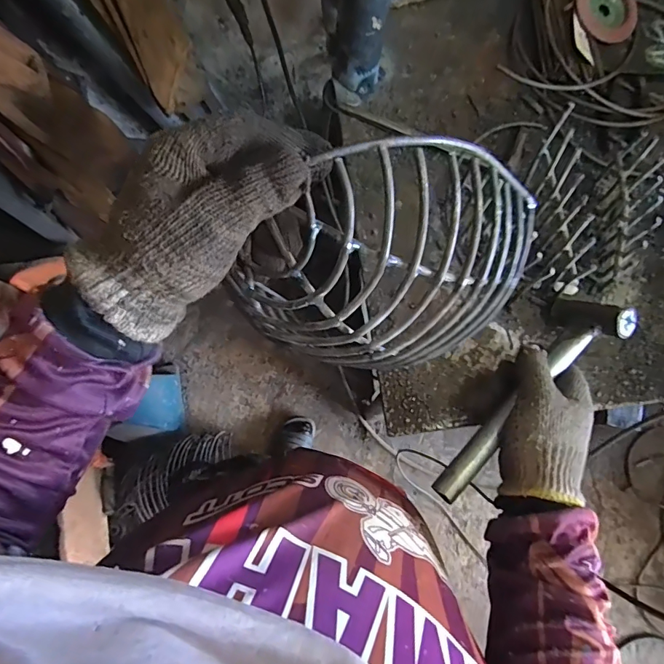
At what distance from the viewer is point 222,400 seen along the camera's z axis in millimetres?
1336

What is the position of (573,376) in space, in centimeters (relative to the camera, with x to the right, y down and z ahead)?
(22.3, 4.1, 39.1)

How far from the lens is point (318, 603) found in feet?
0.772

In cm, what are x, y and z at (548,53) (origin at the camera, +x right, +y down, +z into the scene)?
(26.3, -33.7, 51.7)

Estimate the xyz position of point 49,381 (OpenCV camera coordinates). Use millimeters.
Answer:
(-156, 27, 244)

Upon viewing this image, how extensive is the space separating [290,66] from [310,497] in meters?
1.156

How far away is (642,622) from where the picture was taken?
3.726ft

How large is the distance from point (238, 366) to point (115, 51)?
2.734 feet

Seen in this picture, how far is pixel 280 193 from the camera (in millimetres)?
229

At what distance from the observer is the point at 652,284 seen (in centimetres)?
47.1

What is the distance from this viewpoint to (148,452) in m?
1.234

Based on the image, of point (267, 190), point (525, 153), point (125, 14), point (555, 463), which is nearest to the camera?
point (267, 190)

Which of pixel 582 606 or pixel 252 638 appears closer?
pixel 252 638

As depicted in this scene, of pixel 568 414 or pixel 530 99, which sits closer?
pixel 568 414

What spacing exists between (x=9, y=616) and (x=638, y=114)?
2.289 feet

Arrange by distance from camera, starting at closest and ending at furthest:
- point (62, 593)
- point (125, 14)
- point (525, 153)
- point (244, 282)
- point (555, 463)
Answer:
point (62, 593)
point (244, 282)
point (555, 463)
point (525, 153)
point (125, 14)

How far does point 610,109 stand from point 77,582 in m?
0.650

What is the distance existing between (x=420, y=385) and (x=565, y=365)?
0.137 m

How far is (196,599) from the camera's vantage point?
184mm

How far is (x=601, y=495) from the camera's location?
123.7 cm

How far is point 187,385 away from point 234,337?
20.5cm

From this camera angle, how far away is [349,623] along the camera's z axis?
232 mm
